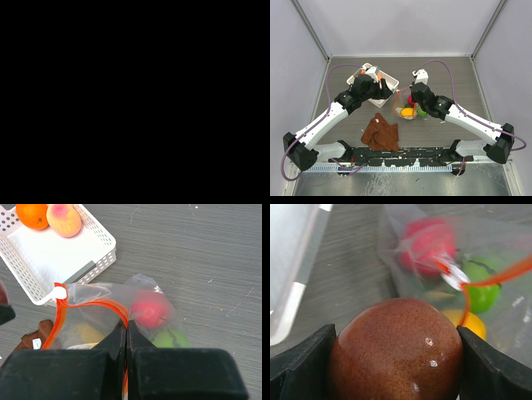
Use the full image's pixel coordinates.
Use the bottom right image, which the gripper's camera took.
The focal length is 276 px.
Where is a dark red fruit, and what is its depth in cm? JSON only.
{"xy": [395, 373], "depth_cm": 10.0}
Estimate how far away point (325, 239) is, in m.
0.359
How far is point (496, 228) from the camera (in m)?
0.485
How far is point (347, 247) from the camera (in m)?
0.371
